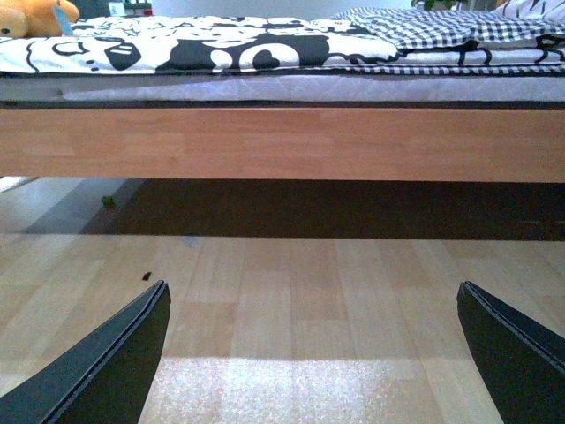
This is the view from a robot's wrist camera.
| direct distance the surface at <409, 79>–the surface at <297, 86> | 242mm |
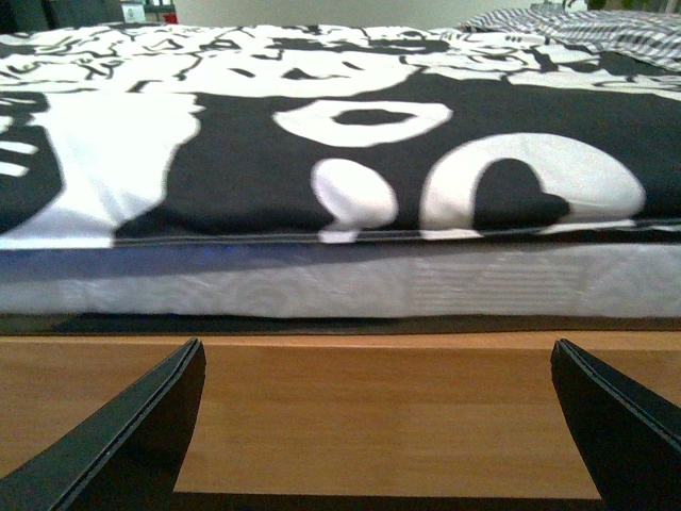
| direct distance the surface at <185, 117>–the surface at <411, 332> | 189mm |
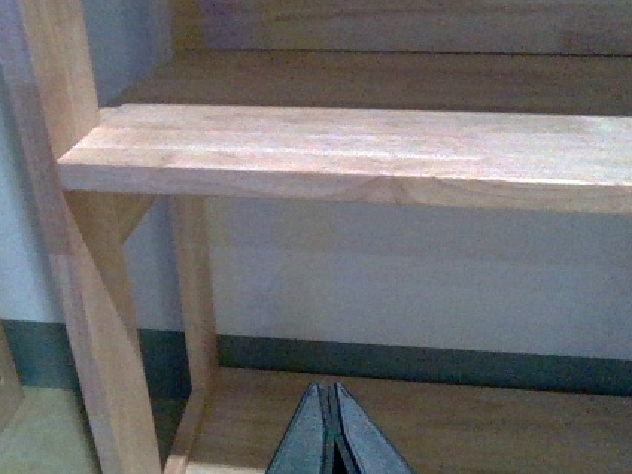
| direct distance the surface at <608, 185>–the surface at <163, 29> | 395mm |
